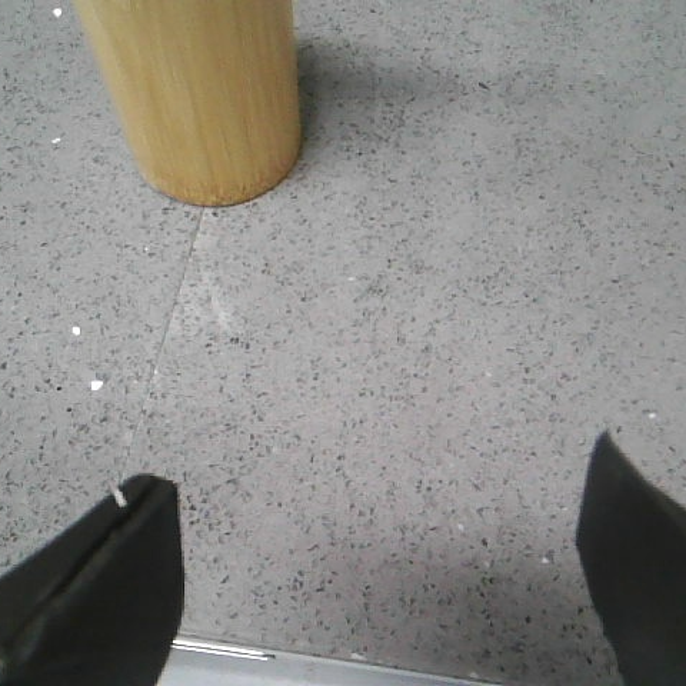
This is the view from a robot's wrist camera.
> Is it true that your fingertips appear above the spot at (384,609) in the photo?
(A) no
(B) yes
B
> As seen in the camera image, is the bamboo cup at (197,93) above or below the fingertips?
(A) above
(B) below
A
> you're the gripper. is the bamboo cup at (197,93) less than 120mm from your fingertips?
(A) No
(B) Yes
A
